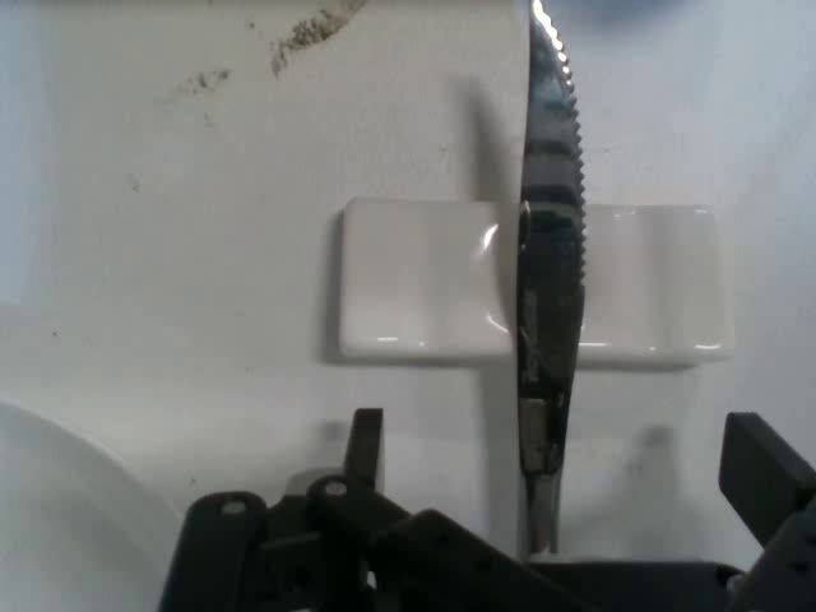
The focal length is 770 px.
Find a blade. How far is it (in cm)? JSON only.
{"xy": [551, 223], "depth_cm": 18.8}
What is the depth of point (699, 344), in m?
0.198
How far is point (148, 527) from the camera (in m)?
0.181
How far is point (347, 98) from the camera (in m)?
0.209
